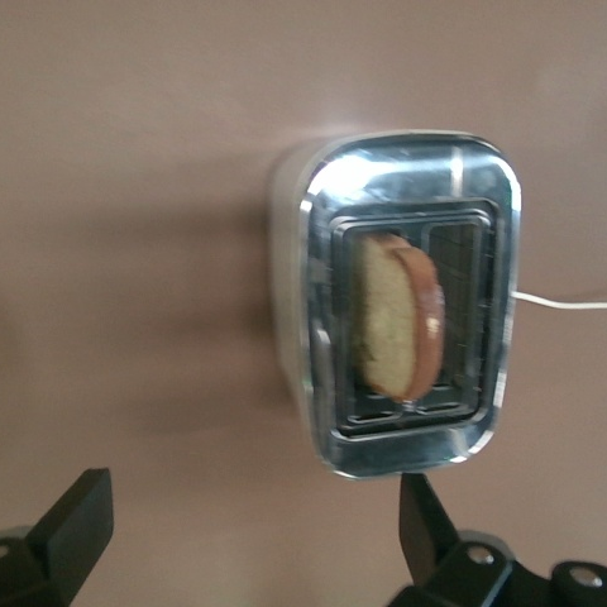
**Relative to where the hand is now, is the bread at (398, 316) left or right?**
right

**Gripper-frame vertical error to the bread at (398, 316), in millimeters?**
up by 37 mm

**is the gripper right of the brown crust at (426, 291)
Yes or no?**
no

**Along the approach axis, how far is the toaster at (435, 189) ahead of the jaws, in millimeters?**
around 163 mm

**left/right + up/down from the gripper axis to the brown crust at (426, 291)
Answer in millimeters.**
right by 88 mm, up by 54 mm

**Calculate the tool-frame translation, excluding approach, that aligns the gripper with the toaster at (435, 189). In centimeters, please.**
right by 10.3 cm, up by 11.6 cm

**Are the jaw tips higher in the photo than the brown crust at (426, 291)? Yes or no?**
no

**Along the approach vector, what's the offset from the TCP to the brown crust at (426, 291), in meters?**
around 0.124 m

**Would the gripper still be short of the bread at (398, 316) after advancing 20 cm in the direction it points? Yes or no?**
no

